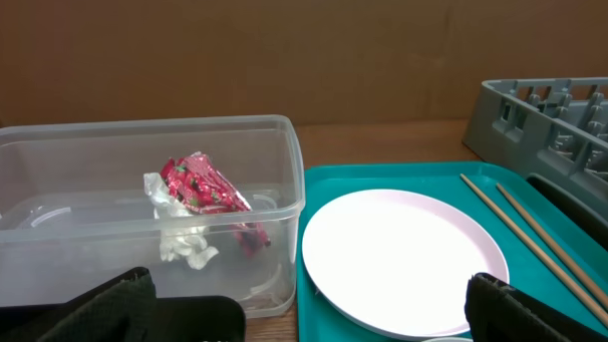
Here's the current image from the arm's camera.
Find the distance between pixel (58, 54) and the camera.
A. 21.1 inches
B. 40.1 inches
A. 21.1 inches
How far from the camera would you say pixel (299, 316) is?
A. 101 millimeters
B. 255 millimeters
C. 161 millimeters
B. 255 millimeters
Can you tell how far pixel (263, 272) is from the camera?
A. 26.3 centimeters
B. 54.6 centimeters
A. 26.3 centimeters
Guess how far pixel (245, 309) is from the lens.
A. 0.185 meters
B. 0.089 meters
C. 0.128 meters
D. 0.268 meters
D. 0.268 meters
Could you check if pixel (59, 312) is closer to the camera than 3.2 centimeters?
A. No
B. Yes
A. No
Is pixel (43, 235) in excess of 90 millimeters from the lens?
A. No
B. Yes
B. Yes
